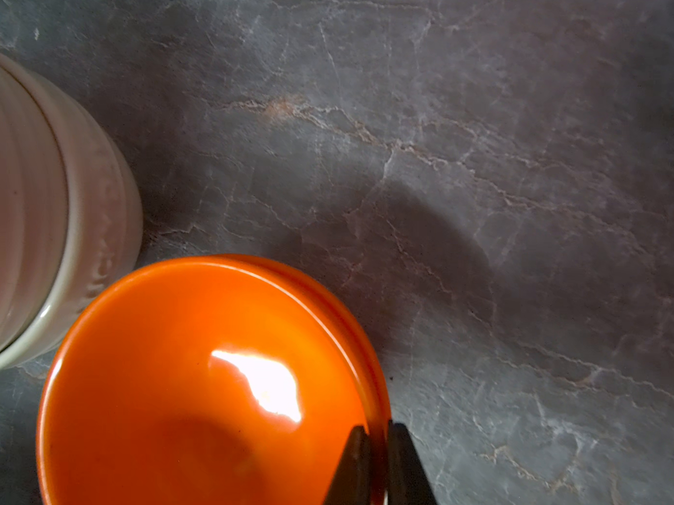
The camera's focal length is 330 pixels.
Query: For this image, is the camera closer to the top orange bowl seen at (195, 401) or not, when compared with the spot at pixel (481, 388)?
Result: Yes
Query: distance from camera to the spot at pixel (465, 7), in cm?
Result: Approximately 16.0 cm
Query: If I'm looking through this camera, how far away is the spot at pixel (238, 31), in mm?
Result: Approximately 182 mm
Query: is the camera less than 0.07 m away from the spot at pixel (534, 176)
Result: No
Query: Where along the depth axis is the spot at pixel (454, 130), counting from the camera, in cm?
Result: Approximately 16.0 cm
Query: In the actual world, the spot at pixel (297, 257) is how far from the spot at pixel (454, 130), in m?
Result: Approximately 0.100 m
